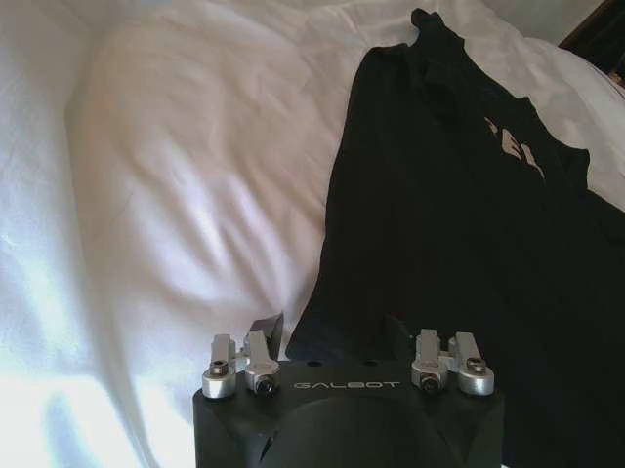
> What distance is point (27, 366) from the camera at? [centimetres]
15.1 cm
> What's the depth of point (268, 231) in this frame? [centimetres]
23.5 cm
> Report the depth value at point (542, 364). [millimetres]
286 mm
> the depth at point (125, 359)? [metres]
0.174 m
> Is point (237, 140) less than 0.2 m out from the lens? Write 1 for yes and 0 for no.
0
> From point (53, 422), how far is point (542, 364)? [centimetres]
30.6 cm
